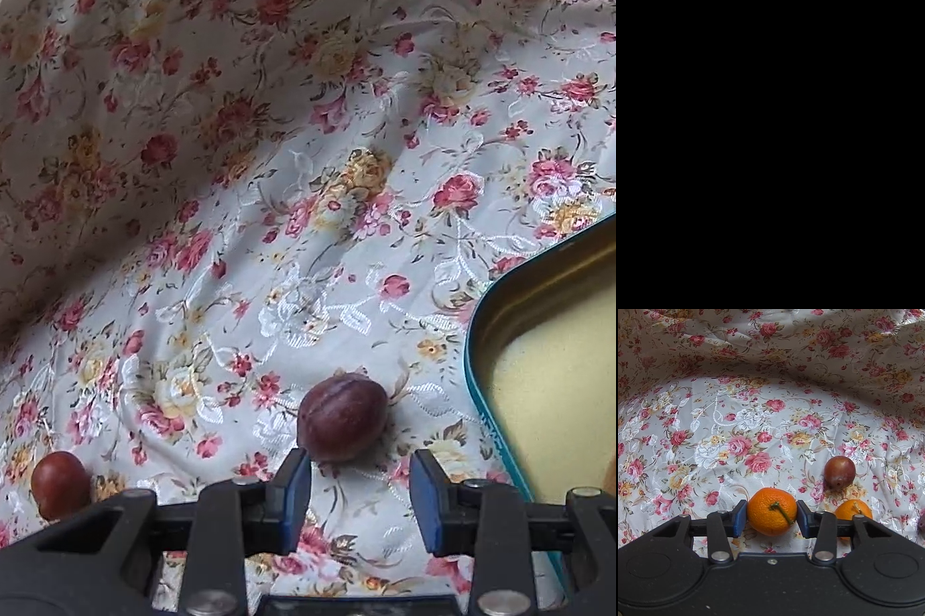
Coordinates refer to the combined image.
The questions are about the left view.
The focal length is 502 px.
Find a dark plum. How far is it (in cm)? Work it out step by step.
Location: (341, 416)
Opposite edges: (342, 372), (342, 462)
Apparent span = 462 - 372 = 90 px
Real span: about 3.6 cm
Distance from the camera = focal length * real span / apparent span = 502 * 3.6 / 90 = 20.1 cm
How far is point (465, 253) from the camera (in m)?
0.233
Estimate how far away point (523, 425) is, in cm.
19.3
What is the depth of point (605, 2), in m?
0.261
